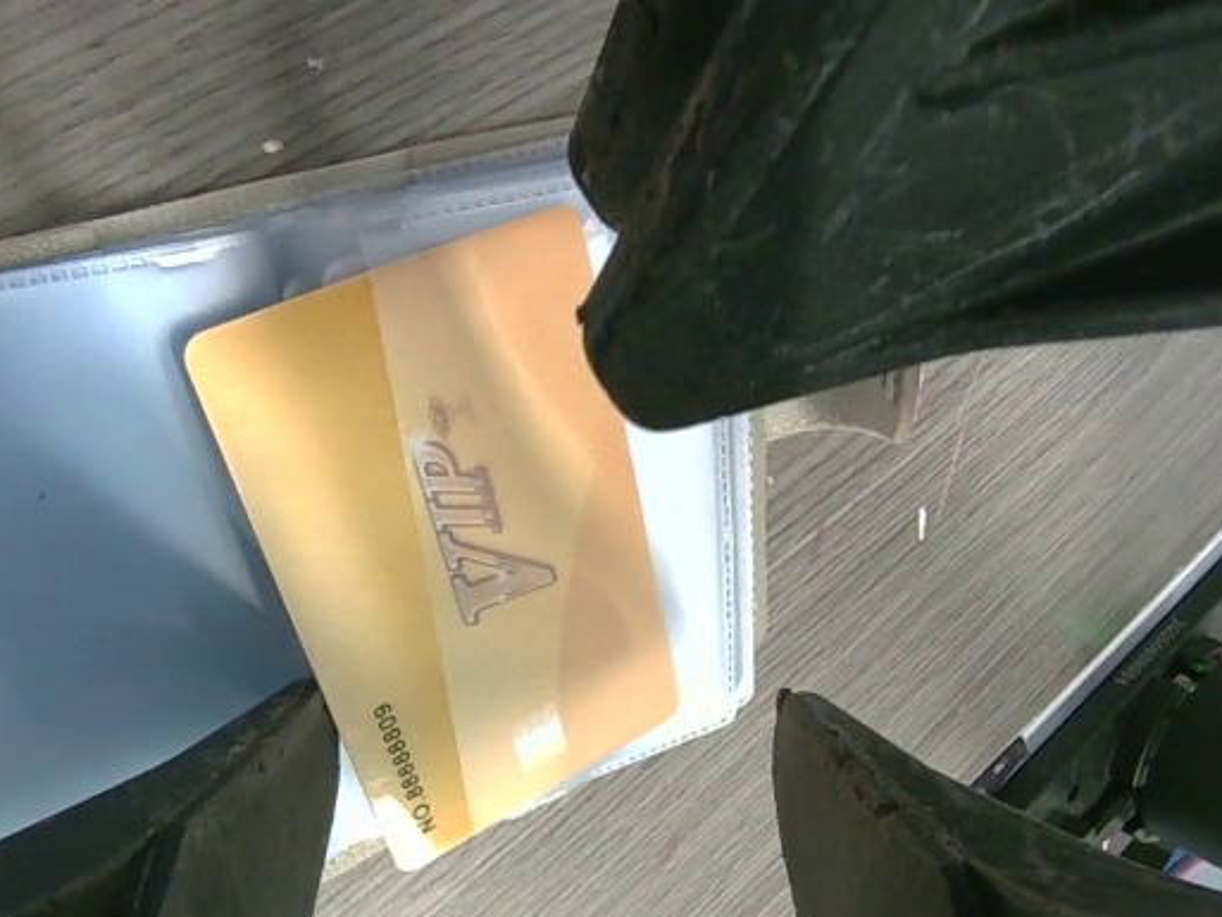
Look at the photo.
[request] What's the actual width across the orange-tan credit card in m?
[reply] 0.053
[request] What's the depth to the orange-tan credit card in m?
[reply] 0.130
